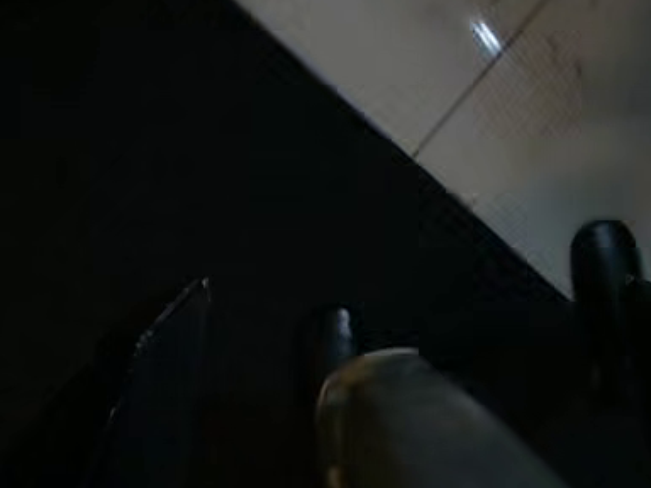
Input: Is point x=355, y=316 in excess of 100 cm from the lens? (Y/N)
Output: N
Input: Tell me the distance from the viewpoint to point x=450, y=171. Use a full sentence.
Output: The camera sees point x=450, y=171 at a depth of 64.5 cm.
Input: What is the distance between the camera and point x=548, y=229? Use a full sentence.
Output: The camera sees point x=548, y=229 at a depth of 65.5 cm.
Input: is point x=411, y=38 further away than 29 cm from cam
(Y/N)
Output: Y
